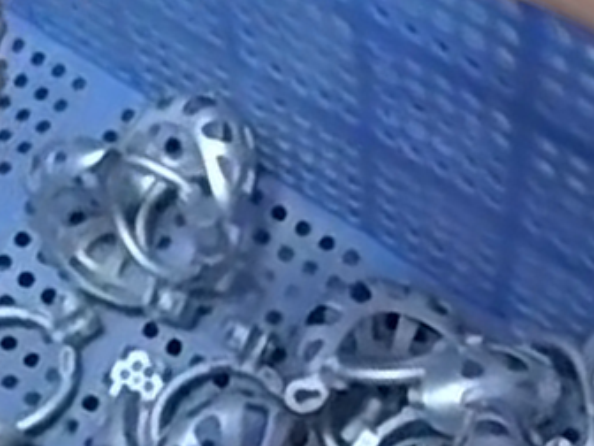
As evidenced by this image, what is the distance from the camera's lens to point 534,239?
534 mm

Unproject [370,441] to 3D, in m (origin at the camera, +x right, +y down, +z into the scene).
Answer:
(0.029, 0.088, 0.555)

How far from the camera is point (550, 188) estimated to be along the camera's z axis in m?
0.497

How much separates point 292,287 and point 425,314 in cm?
6.7

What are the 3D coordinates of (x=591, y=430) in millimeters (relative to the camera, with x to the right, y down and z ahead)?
(111, 79, 521)

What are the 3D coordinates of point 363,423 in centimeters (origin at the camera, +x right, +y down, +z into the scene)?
(2.7, 8.2, 56.3)

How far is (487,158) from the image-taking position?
1.683 feet

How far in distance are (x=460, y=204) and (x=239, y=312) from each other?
12.6 centimetres

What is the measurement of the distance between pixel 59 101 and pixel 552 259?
0.882 feet

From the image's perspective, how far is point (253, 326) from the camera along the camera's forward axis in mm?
607

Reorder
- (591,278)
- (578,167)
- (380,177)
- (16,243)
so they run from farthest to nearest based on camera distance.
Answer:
1. (16,243)
2. (380,177)
3. (591,278)
4. (578,167)

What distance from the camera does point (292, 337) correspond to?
2.020 ft

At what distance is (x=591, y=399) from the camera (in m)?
0.523

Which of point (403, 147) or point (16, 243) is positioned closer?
point (403, 147)

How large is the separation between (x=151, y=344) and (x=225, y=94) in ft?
0.382

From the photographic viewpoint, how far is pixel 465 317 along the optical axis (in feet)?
2.001

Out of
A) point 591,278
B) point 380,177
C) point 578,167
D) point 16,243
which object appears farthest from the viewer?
point 16,243

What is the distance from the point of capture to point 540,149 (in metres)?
0.477

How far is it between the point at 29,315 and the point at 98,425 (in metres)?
0.066

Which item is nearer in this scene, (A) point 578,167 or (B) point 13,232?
(A) point 578,167

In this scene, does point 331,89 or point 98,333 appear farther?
point 98,333

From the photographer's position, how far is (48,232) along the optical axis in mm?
649

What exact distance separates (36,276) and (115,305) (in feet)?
0.150
